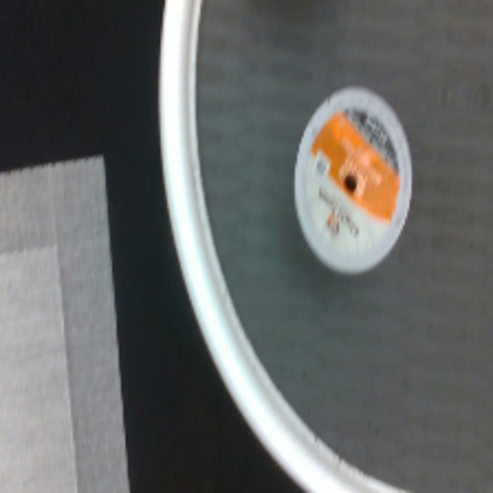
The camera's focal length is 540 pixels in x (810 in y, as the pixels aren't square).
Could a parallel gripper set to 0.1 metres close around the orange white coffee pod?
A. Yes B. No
A
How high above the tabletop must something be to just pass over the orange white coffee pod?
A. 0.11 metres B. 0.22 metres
B
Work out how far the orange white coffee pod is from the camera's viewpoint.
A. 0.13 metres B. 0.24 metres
B
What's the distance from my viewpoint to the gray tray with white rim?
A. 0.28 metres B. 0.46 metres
A
